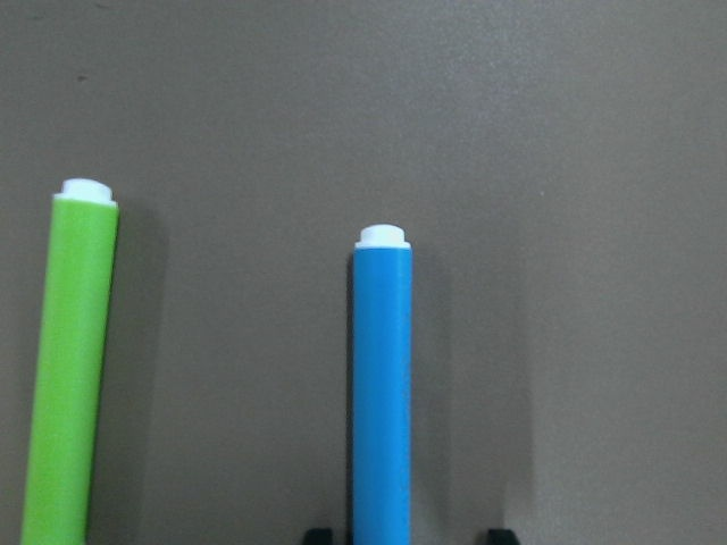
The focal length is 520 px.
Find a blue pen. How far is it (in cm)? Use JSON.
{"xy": [382, 254], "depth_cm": 13.6}
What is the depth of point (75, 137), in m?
0.147
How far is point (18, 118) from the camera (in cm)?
14.7
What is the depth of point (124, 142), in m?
0.148
